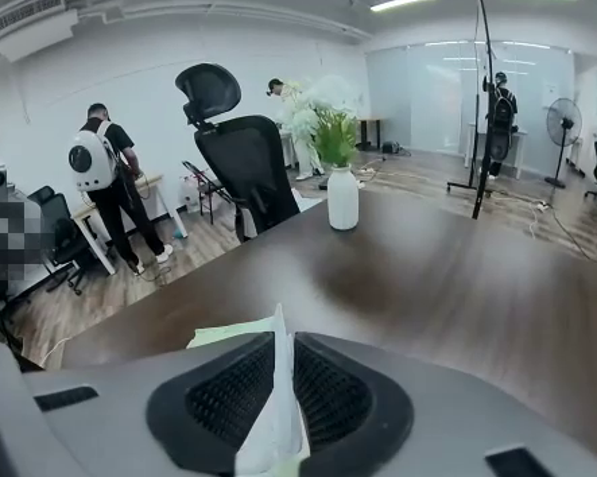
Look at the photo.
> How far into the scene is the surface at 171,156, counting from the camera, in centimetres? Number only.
246.7
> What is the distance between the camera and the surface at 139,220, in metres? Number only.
1.541
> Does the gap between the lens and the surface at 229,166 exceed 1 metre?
nope
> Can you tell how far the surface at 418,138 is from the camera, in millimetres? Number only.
3866
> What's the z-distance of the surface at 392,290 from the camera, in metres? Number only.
0.267
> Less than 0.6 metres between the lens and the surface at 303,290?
yep
